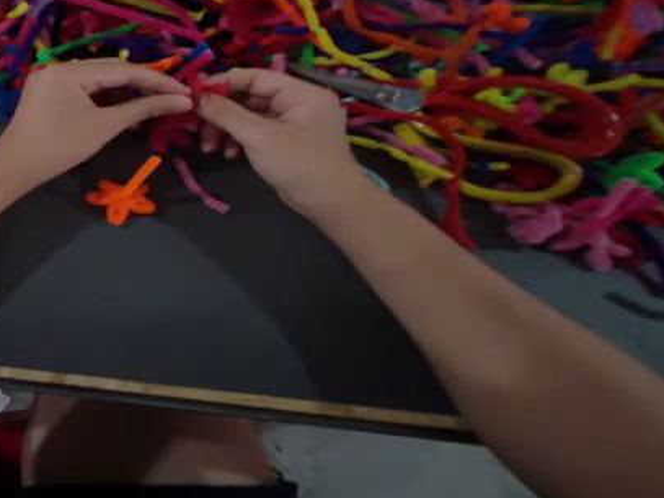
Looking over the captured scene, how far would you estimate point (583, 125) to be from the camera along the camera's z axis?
0.440 meters

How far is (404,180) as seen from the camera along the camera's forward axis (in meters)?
0.422

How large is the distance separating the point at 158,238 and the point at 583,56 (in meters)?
0.328

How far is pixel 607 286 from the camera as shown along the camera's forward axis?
1.449 feet

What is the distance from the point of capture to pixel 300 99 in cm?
32.4

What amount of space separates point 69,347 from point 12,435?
27.4cm

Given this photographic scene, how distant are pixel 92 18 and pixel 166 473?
44.5 cm

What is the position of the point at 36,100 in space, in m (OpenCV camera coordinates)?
(-0.142, -0.107, 0.249)

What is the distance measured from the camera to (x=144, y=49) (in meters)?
0.343

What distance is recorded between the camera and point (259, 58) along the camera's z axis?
1.307 ft

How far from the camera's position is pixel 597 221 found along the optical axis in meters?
0.435

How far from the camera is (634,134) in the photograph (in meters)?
0.502

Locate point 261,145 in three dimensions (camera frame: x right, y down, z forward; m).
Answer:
(-0.031, -0.077, 0.317)

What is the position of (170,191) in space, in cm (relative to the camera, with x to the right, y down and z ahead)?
(-8.7, -4.5, 33.3)

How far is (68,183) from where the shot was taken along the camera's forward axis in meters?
0.304
